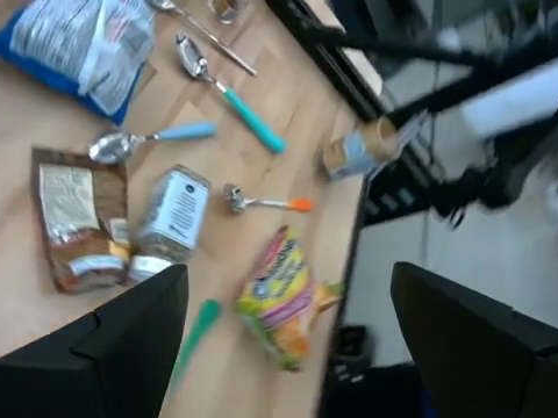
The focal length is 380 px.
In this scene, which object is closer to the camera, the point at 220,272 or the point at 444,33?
the point at 220,272

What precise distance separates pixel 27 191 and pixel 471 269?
133.48 inches

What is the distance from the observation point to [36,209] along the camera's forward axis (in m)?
0.283

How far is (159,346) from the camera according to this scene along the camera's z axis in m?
0.083

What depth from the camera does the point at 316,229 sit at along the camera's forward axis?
1.759 feet

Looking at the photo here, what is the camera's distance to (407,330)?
3.92 inches

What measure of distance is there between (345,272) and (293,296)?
7.25 inches

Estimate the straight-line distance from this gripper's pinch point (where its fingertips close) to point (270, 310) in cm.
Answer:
27.9

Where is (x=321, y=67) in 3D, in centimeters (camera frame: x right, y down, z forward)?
(7.3, -24.8, 66.8)

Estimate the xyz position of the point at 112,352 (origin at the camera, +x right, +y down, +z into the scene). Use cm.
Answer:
(-2.8, 2.4, 6.1)

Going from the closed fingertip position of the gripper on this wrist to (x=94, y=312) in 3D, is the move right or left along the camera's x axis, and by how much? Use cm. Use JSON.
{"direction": "left", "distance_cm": 4.1}

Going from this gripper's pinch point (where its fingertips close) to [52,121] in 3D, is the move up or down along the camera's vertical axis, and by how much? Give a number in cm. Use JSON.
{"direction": "up", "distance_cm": 9.6}

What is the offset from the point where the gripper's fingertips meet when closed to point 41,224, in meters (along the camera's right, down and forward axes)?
(-0.189, -0.008, 0.171)

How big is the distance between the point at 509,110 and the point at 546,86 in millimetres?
349

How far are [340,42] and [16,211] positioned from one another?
54.2 centimetres

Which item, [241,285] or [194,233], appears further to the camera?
[241,285]

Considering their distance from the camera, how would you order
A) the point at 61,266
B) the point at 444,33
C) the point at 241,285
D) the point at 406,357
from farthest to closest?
the point at 406,357 > the point at 444,33 > the point at 241,285 > the point at 61,266

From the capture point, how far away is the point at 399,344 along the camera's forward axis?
7.022 feet

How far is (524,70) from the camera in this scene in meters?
0.582

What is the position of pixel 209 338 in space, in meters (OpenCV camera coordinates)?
(-0.069, 0.128, 0.366)

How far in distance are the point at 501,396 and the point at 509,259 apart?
4.461 meters

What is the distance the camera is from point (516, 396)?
0.065 metres

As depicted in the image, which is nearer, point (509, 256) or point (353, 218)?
point (353, 218)

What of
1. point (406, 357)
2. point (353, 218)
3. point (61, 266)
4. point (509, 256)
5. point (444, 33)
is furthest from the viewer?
point (509, 256)

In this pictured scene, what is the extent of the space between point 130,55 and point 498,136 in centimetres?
454.3

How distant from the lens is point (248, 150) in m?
0.479

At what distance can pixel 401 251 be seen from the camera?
245.1 cm
